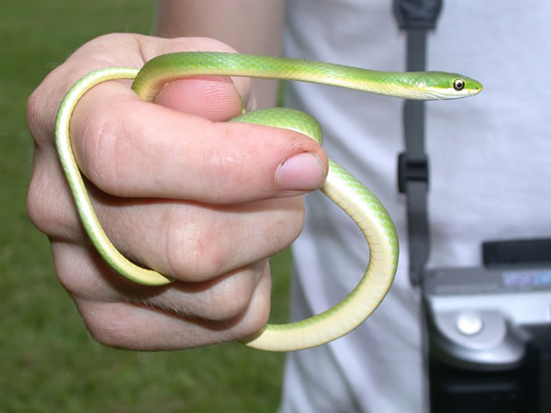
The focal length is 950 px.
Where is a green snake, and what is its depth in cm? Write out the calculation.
Position in the image: (280, 118)
Opposite edges: (63, 100), (394, 228)
Size in pixels = √((394 - 63)² + (228 - 100)²) = 355 px
Real size ≈ 11.9 cm
Depth = focal length × real size / size in pixels = 950 × 11.9 / 355 = 31.8 cm
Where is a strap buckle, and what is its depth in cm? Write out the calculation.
Position in the image: (411, 170)
Opposite edges: (398, 189), (424, 154)
Size in pixels = √((424 - 398)² + (189 - 154)²) = 44 px
Real size ≈ 1.9 cm
Depth = focal length × real size / size in pixels = 950 × 1.9 / 44 = 41.0 cm
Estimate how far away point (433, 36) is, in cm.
42.4
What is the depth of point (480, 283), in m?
0.39
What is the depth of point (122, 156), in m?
0.29
